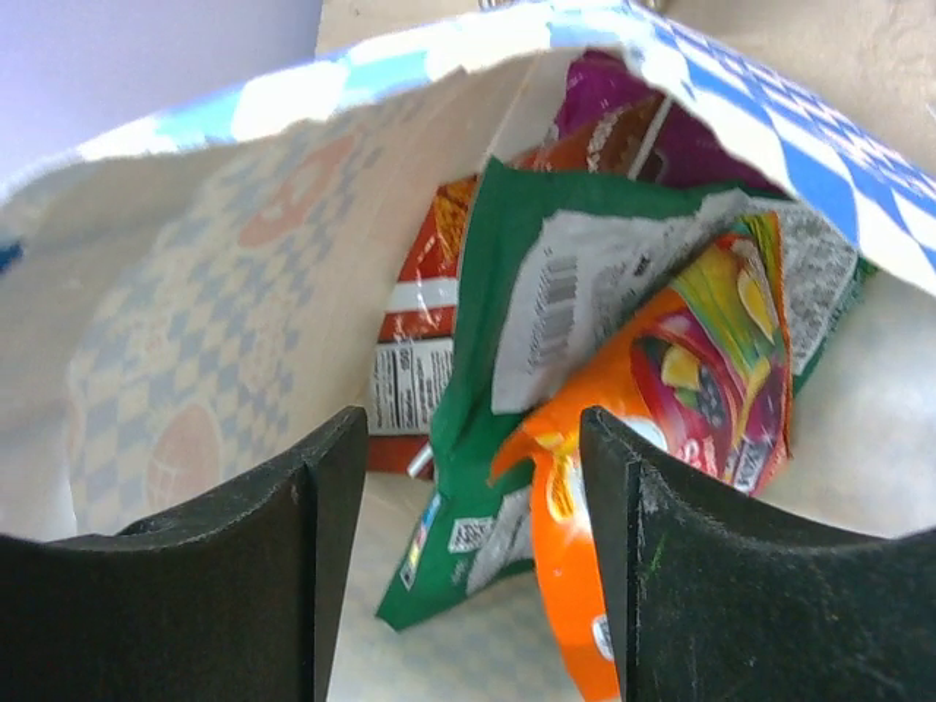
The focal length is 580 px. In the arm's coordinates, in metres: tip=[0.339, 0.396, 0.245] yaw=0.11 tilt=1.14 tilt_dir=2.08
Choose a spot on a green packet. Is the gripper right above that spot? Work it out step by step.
Green packet: at (470, 541)
Spot straight below the gripper: (560, 419)
Gap right in the picture: about -0.040 m
Gap up in the picture: about -0.044 m
Picture right, in the arm's axes = (cos(yaw), sin(yaw)) = (cos(0.11), sin(0.11)) = (0.994, 0.110)
Picture up, in the arm's axes = (-sin(yaw), cos(yaw)) = (-0.110, 0.994)
Move = gap right * picture right + gap up * picture up = -0.040 * (0.994, 0.110) + (-0.044) * (-0.110, 0.994) = (-0.035, -0.048) m
New position = tip + move = (0.339, 0.396) + (-0.035, -0.048) = (0.304, 0.348) m
Length of the move = sqrt((-0.035)^2 + (-0.048)^2) = 0.059 m
Lined up (within 0.02 m)? 0.059 >= 0.02, so no
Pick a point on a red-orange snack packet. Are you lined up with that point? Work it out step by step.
Red-orange snack packet: at (693, 372)
Spot straight below the gripper: (560, 419)
Gap right in the picture: about 0.030 m
Gap up in the picture: about 0.016 m
Picture right, in the arm's axes = (cos(yaw), sin(yaw)) = (cos(0.11), sin(0.11)) = (0.994, 0.110)
Picture up, in the arm's axes = (-sin(yaw), cos(yaw)) = (-0.110, 0.994)
Move = gap right * picture right + gap up * picture up = 0.030 * (0.994, 0.110) + 0.016 * (-0.110, 0.994) = (0.028, 0.019) m
New position = tip + move = (0.339, 0.396) + (0.028, 0.019) = (0.367, 0.415) m
Length of the move = sqrt(0.028^2 + 0.019^2) = 0.034 m
Lined up (within 0.02 m)? 0.034 >= 0.02, so no
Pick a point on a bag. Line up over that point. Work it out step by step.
Bag: at (196, 288)
Spot straight below the gripper: (560, 419)
Gap right in the picture: about -0.102 m
Gap up in the picture: about 0.044 m
Picture right, in the arm's axes = (cos(yaw), sin(yaw)) = (cos(0.11), sin(0.11)) = (0.994, 0.110)
Picture up, in the arm's axes = (-sin(yaw), cos(yaw)) = (-0.110, 0.994)
Move = gap right * picture right + gap up * picture up = -0.102 * (0.994, 0.110) + 0.044 * (-0.110, 0.994) = (-0.106, 0.033) m
New position = tip + move = (0.339, 0.396) + (-0.106, 0.033) = (0.233, 0.429) m
Length of the move = sqrt((-0.106)^2 + 0.033^2) = 0.111 m
Lined up already (within 0.02 m)? 0.111 >= 0.02, so no
